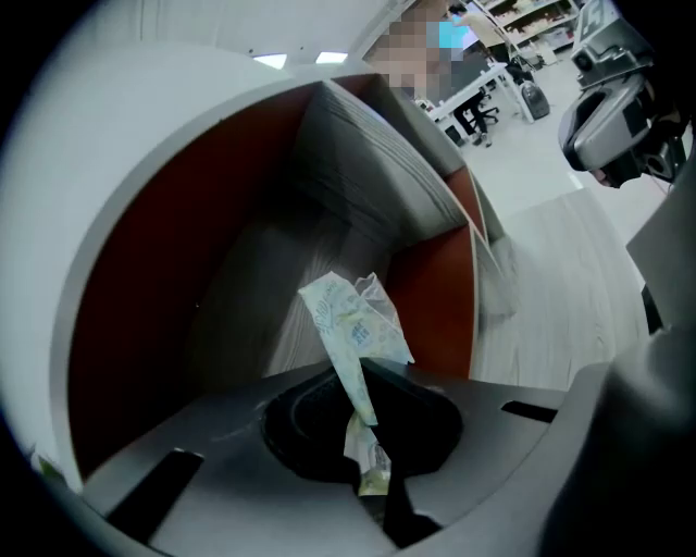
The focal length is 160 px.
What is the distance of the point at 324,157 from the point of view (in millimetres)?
151

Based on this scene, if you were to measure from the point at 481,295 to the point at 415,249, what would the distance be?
0.204m

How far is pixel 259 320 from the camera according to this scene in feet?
0.496

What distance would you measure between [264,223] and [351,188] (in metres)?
0.110

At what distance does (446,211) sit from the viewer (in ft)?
0.542

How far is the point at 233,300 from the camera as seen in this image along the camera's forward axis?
0.141 metres

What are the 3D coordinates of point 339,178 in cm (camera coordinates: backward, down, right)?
(-17.4, -11.4, -1.4)

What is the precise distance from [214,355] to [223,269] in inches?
3.35

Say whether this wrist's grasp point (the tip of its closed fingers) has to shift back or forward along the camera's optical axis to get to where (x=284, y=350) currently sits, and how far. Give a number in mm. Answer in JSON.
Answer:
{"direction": "forward", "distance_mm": 48}

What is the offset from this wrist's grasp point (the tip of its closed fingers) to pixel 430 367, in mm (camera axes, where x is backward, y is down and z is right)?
(-23, 30, 65)

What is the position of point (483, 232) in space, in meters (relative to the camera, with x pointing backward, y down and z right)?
(-0.206, -0.068, 0.200)

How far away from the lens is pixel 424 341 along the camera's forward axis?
0.501 feet

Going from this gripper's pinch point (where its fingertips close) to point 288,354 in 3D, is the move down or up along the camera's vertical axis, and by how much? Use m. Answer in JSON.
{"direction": "down", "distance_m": 0.029}

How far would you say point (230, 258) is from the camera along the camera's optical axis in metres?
0.146

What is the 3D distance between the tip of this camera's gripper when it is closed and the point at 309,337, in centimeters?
8.7

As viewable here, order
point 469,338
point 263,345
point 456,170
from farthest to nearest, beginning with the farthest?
point 456,170 → point 263,345 → point 469,338

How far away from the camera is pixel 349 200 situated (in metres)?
0.201

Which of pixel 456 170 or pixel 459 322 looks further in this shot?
pixel 456 170

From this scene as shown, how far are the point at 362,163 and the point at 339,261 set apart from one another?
120mm

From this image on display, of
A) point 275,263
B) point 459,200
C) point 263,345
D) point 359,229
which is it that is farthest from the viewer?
point 459,200

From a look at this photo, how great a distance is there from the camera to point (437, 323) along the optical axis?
0.150 metres

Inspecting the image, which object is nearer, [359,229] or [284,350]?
[284,350]

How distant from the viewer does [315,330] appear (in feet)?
0.596

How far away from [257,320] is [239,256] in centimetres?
6.9

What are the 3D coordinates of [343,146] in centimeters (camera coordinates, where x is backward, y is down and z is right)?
(-13.5, -12.7, -0.8)

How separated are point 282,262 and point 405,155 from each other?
6.57 inches

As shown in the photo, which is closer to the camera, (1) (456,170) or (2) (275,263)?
(2) (275,263)
